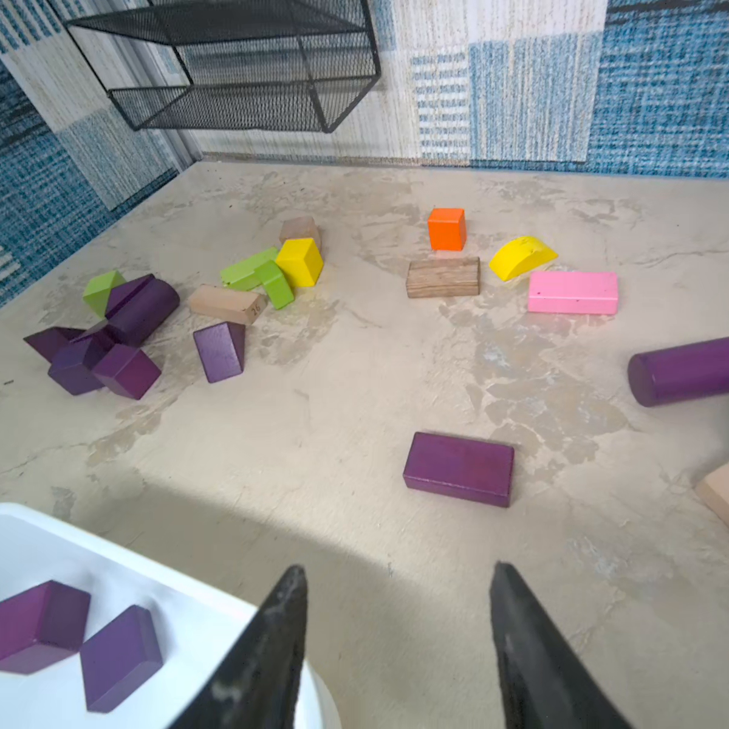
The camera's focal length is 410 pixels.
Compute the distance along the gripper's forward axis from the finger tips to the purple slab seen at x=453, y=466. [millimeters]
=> about 120 millimeters
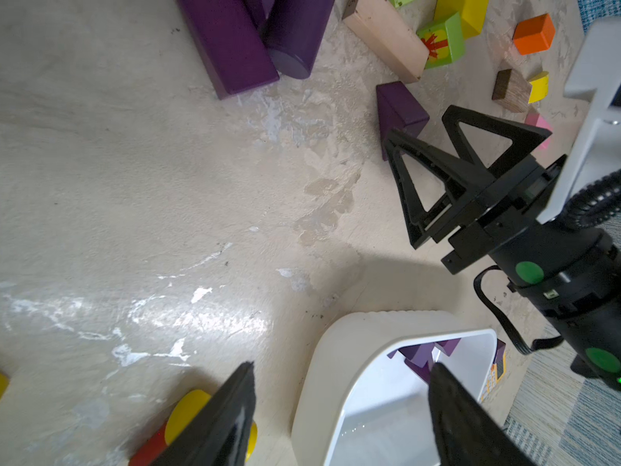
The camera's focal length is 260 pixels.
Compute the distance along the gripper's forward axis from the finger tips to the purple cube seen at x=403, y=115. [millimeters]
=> about 155 millimeters
